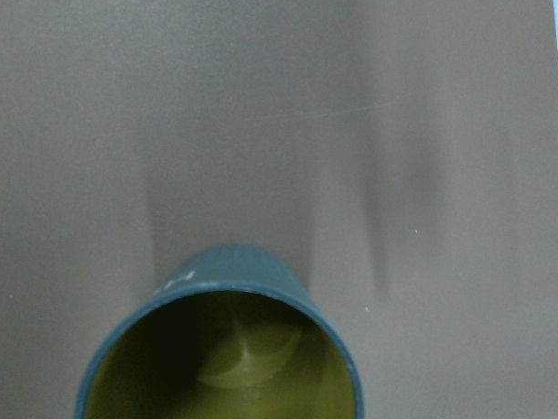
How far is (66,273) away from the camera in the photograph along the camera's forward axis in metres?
0.209

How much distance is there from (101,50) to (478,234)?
21.1cm

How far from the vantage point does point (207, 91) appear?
0.678 ft

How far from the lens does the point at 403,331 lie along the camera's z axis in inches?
8.76

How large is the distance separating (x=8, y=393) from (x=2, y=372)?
11 millimetres

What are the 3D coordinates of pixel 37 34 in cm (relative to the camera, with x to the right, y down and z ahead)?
(-11.4, -8.3, 20.0)

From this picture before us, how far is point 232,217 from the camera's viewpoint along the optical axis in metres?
0.212

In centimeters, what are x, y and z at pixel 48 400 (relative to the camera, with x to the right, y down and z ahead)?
(-11.5, 9.5, 21.3)

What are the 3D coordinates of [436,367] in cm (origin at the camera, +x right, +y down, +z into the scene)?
(8.4, 8.4, 22.5)

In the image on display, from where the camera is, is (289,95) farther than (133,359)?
Yes

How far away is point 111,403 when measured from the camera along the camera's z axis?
13.8 centimetres

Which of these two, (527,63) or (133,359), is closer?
(133,359)

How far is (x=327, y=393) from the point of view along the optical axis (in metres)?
0.160

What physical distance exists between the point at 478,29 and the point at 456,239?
0.108 meters

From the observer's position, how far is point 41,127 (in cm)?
20.3

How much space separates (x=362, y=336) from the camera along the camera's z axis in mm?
221

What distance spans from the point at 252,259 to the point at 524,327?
0.155 metres

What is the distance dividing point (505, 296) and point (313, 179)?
122mm

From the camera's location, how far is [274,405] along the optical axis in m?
0.192

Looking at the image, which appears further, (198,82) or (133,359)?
(198,82)

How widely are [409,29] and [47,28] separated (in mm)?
175
